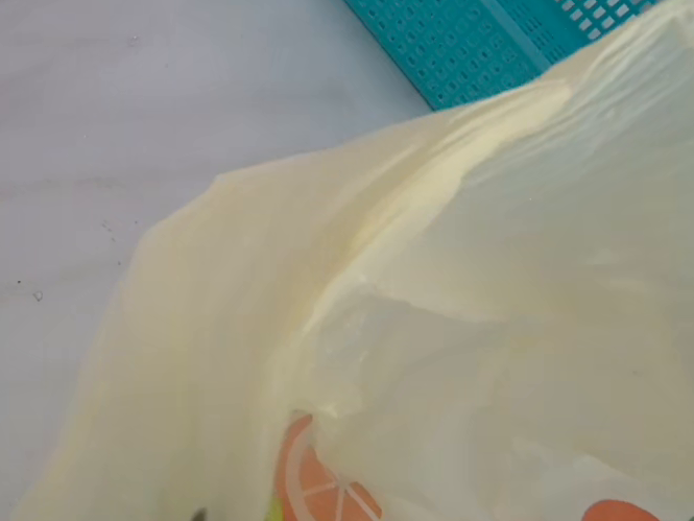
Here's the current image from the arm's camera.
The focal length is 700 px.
How much distance separates the camera from point <29, 110> in centimeters?

Point <29, 110> sits about 34.1 cm away.

What's the z-distance of point <30, 259> from the camera in centimeters?

31.6 cm from the camera.

Relative to the camera, is point <657, 127> farther off than point <359, 68>?

No.

Is it point <539, 19> or point <253, 101> that's closer to the camera?

Going with point <253, 101>.

What is the distance between the camera and point <505, 32> in centimeters?

It's about 41.6 cm away.

